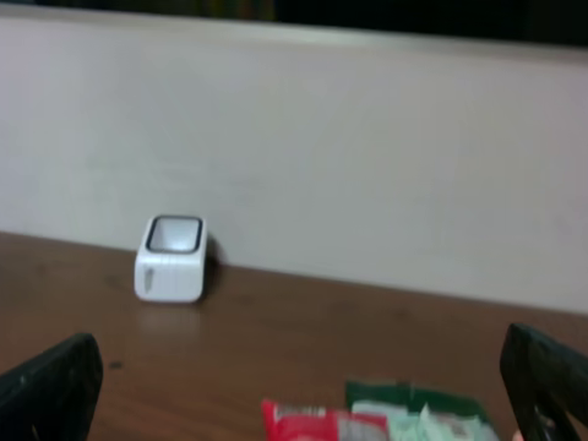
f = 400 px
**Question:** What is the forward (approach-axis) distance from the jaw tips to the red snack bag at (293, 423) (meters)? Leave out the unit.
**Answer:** 0.147

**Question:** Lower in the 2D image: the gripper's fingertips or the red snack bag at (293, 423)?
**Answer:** the red snack bag at (293, 423)

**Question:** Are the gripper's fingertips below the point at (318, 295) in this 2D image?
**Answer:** yes

